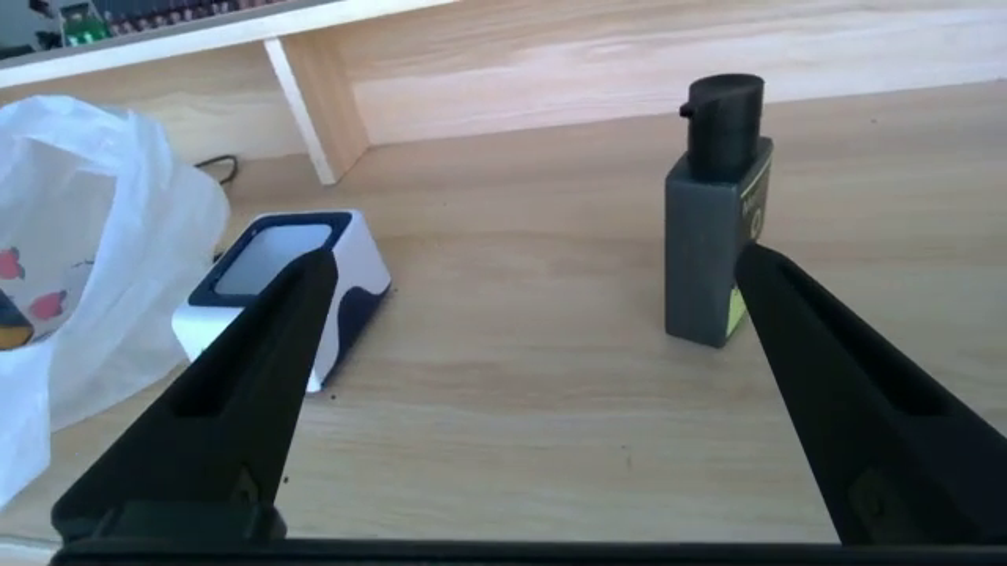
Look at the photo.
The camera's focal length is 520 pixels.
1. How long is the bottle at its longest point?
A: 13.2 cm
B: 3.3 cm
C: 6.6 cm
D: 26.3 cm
A
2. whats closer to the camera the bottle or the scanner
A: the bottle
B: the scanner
B
